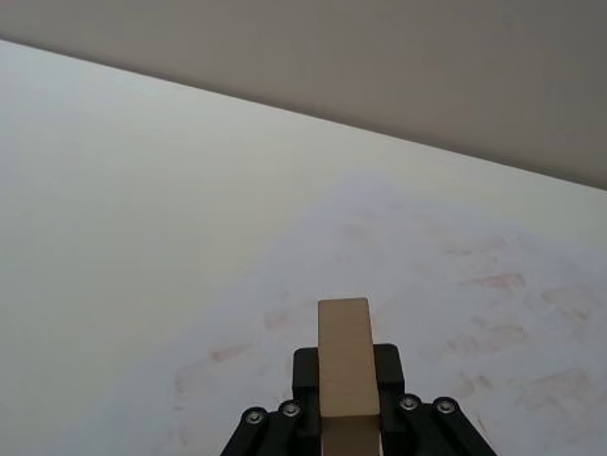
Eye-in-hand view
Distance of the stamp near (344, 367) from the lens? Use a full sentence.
The stamp near (344, 367) lies at roughly 15 centimetres from the camera.
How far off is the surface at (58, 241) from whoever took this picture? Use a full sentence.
From the lens, the surface at (58, 241) is about 30 centimetres away.
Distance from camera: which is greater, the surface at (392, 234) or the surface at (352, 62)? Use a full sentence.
Checking the surface at (392, 234) against the surface at (352, 62), the farther from the camera turns out to be the surface at (352, 62).
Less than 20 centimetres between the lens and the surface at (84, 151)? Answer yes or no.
no
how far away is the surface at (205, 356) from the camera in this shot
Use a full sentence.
The range from the camera to the surface at (205, 356) is 25 centimetres.
